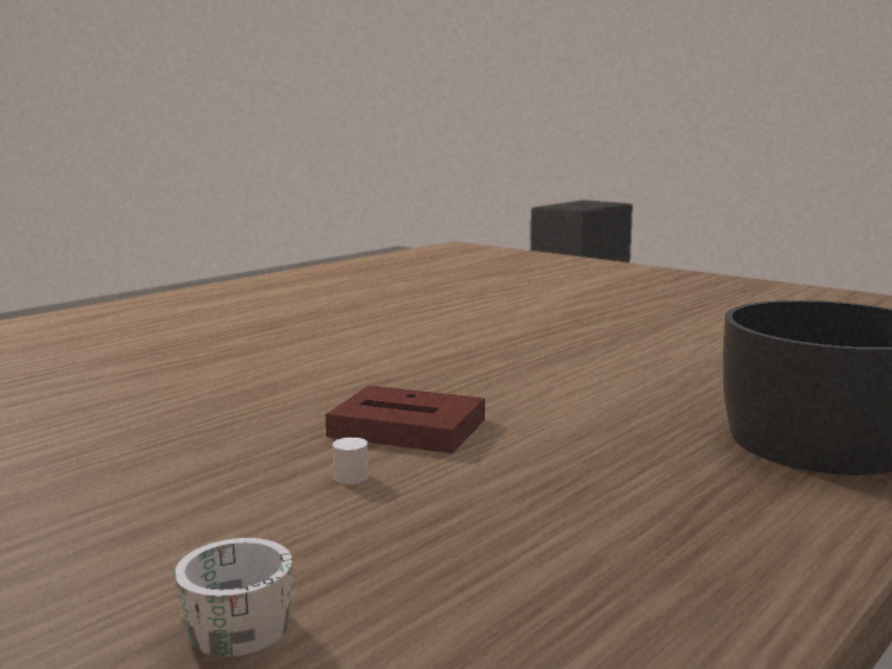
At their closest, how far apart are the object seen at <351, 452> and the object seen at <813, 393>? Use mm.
Approx. 188 mm
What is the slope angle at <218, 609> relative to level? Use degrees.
Approx. 87°
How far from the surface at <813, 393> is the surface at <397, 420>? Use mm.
Approx. 204 mm
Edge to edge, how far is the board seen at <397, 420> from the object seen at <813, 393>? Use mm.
Approx. 129 mm
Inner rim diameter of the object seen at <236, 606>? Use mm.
Approx. 32 mm
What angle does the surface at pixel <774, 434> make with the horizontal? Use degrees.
Approx. 78°
